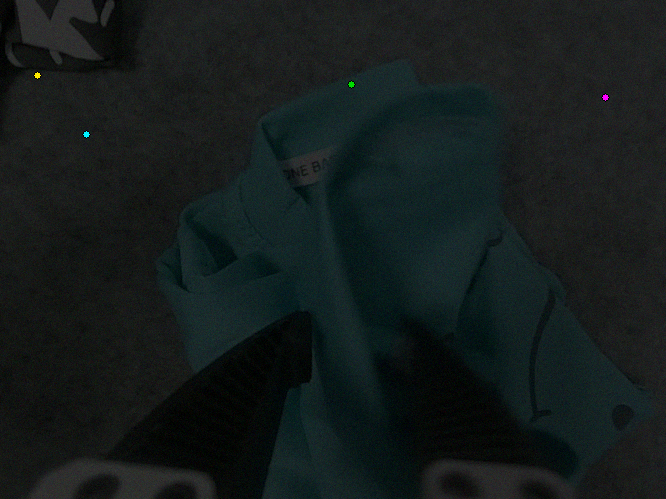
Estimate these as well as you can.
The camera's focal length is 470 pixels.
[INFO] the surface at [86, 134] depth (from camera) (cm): 16.8
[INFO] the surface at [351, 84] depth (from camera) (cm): 14.9
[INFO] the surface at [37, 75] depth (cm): 16.6
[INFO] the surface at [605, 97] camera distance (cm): 18.9
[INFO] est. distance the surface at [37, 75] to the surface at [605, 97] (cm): 21.4
